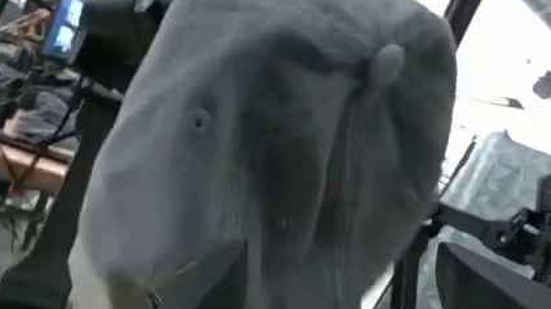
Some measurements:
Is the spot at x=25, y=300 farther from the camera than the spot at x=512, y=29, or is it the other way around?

The spot at x=512, y=29

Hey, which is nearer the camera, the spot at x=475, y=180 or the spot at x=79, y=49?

The spot at x=79, y=49

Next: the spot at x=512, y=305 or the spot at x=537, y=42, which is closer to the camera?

The spot at x=512, y=305

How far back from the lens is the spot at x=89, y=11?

~0.285 meters

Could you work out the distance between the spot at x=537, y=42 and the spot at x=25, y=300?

~3.654 meters

